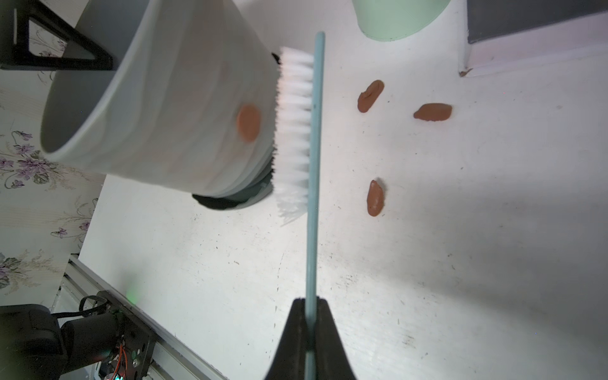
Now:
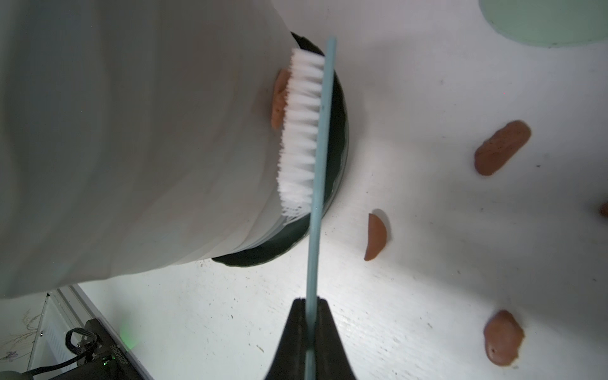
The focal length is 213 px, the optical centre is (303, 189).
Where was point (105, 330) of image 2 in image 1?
[113, 297]
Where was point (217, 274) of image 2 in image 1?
[206, 221]
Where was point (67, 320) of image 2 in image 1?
[77, 300]
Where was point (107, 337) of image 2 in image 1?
[115, 300]
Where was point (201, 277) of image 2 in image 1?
[194, 227]
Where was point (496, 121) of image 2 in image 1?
[368, 82]
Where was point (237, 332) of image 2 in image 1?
[220, 257]
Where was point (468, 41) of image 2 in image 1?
[352, 43]
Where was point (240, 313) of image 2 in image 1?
[223, 242]
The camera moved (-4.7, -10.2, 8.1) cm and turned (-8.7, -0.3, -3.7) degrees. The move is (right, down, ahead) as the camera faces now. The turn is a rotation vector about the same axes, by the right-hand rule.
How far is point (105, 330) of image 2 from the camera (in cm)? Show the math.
In image 1: (113, 297)
Lens distortion: small, but non-square pixels can throw off triangulation
Depth by eye ≈ 32.1 cm
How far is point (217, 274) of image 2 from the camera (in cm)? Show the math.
In image 1: (206, 221)
Lens distortion: small
Without the rotation = (206, 221) rotated by (8.7, 0.3, 3.7) degrees = (207, 182)
Shift in y = 182 − 274 = -92 px
Pixels from centre = 182 − 189 = -7 px
Depth = (focal length × move down − pixels from centre × move ahead) ÷ shift = (213 × (-10.2) − (-7) × 8.1) ÷ (-92) = (-2172.6 − (-56.7)) ÷ (-92) = -2115.9 ÷ (-92) = 23.0 cm
